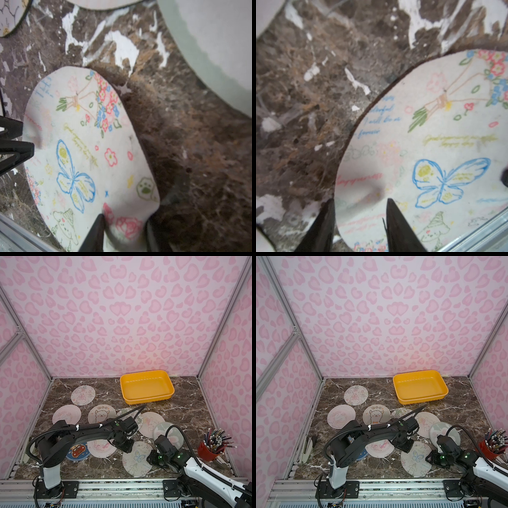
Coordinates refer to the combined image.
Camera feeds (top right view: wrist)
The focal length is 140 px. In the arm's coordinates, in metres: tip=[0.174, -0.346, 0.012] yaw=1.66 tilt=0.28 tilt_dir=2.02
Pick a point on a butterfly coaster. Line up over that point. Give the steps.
Butterfly coaster: at (446, 142)
Going straight down, the gripper lands at: (360, 201)
Gap right in the image ≈ 0.061 m
Gap up in the image ≈ 0.036 m
Image right, in the arm's axes = (cos(yaw), sin(yaw)) = (cos(1.66), sin(1.66)) = (-0.089, 0.996)
Image up, in the arm's axes = (-sin(yaw), cos(yaw)) = (-0.996, -0.089)
Move = gap right × image right + gap up × image up = 0.061 × (-0.089, 0.996) + 0.036 × (-0.996, -0.089) = (-0.041, 0.058) m
Goal = tip + move = (0.174, -0.346) + (-0.041, 0.058) = (0.133, -0.288) m
Length of the move = √((-0.041)² + 0.058²) = 0.071 m
Lined up already (within 0.02 m)? 0.071 ≥ 0.02, so no
